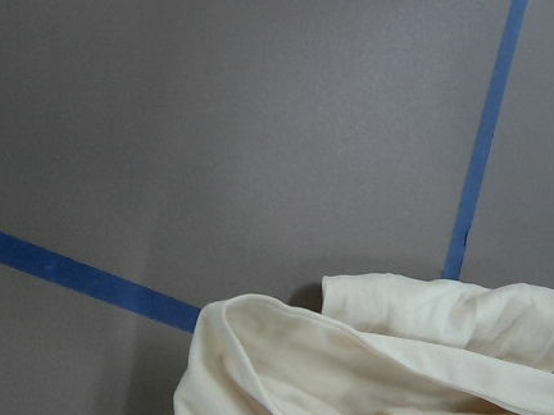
Give me the direct distance from the surface at (x=128, y=265) to the surface at (x=362, y=140). Measure in metres. Number only.

0.12

depth of the surface at (x=461, y=136)
Measure in metres. Number only.

0.29

Next, the distance between the surface at (x=461, y=136) and the surface at (x=140, y=92). Measure in metres. Number only.

0.16

